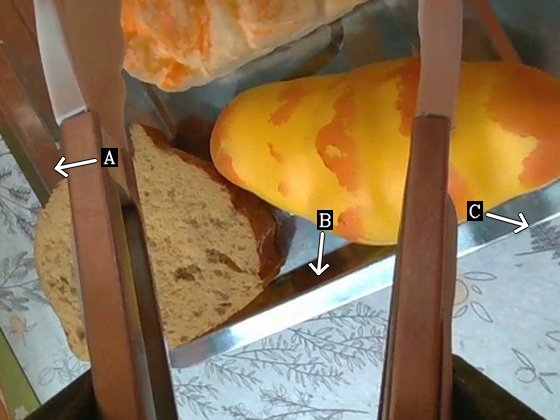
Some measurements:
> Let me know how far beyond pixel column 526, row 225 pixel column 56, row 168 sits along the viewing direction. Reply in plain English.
Looks like 84 millimetres.
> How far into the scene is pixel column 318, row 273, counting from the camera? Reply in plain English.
The camera is 215 millimetres from pixel column 318, row 273.
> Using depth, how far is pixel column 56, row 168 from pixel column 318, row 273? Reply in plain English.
Around 144 millimetres, point to point.
